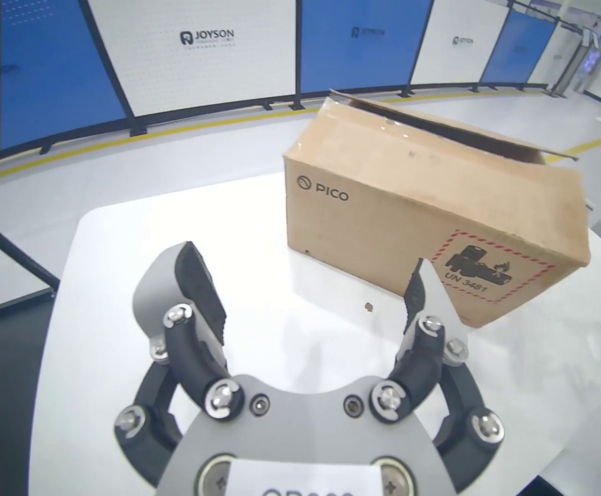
Operator: how far the spot at pixel <101, 140> from the spot at pixel <455, 33>
A) 1.87m
B) 7.97m
C) 0.91m
D) 3.86m
Robot: D
Operator: From where the camera sits, does the spot at pixel <178, 193> lie nearer than the spot at pixel <531, 96>?
A) Yes
B) No
Robot: A
Operator: How far from the spot at pixel <178, 193> is the spot at pixel <128, 58>?
A) 4.23m
B) 1.97m
C) 0.92m
Robot: B
Operator: The spot at pixel <111, 352> is how far from the camera?
A) 0.17m
B) 0.26m
Robot: B
Operator: Which has the lower depth value, the spot at pixel <455, 33> or the spot at pixel <466, 192>?
A) the spot at pixel <455, 33>
B) the spot at pixel <466, 192>
Robot: B
Operator: Is the camera closer to the spot at pixel <101, 140> than to the spot at pixel <128, 58>?
A) No
B) Yes
Robot: A
Operator: In three-dimensional space, how far apart are the spot at pixel <111, 352> and the spot at pixel <466, 192>?
A) 0.90m
B) 0.63m
C) 0.44m
D) 0.31m
Robot: C
